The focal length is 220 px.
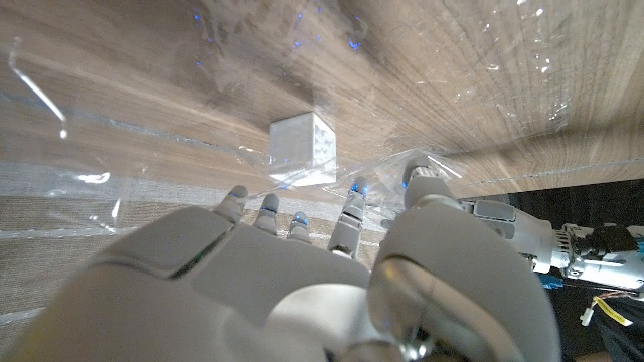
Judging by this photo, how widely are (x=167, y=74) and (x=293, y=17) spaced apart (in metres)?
0.10

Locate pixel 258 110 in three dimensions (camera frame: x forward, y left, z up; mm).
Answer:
(209, 56, 66)

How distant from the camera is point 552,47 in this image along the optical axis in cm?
14.1

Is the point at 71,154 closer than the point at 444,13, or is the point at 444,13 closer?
the point at 444,13

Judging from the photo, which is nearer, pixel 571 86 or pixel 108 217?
pixel 571 86

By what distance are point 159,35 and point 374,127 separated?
0.630 feet

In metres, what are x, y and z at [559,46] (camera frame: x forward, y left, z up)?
(0.140, -0.152, 0.081)

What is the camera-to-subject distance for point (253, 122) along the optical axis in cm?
23.1

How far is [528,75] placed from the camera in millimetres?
165

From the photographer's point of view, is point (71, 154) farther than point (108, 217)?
No

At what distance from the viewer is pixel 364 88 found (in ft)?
0.59

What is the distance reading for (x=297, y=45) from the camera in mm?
139

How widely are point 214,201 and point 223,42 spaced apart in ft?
1.45

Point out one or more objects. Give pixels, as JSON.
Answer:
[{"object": "wooden counter", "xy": [564, 69]}, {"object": "clear crinkled cellophane sheet", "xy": [132, 131]}, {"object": "small white cardboard box", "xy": [303, 148]}]

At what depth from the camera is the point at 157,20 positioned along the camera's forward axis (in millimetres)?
122

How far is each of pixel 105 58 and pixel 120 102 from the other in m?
0.06

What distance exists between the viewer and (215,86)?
0.577 ft

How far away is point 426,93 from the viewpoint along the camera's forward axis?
0.602ft
